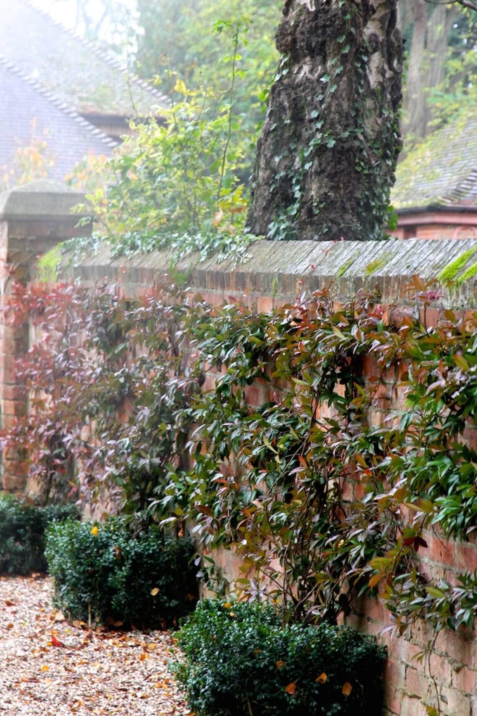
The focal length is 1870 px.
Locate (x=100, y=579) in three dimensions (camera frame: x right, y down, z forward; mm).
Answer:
(-755, 1208, 10195)

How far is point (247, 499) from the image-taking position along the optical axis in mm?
8271

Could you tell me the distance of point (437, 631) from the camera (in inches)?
230

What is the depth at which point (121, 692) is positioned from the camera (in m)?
8.19

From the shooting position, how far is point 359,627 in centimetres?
714

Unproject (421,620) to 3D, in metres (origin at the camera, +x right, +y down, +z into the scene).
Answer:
(0.62, 0.89, 6.32)

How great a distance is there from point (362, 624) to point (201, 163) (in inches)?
286

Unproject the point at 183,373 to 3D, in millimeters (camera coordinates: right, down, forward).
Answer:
(-311, 85, 10461)

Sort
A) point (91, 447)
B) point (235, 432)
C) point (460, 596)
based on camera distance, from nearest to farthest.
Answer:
point (460, 596) → point (235, 432) → point (91, 447)

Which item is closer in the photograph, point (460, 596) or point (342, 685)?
point (460, 596)

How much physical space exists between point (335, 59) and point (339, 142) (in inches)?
18.3

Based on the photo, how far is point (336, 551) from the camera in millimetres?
6975

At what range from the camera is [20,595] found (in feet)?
40.2

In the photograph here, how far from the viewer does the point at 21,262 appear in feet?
55.2

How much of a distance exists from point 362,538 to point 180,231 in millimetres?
7215

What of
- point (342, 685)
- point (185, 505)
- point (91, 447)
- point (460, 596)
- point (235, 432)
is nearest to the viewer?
point (460, 596)

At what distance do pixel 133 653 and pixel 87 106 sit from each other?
118ft

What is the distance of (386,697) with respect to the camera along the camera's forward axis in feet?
22.2

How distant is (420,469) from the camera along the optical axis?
5.77 meters

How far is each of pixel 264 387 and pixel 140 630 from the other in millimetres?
2155

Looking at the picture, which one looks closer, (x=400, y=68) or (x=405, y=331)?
(x=405, y=331)

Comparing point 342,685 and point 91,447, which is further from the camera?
point 91,447

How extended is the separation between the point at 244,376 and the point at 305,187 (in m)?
2.34
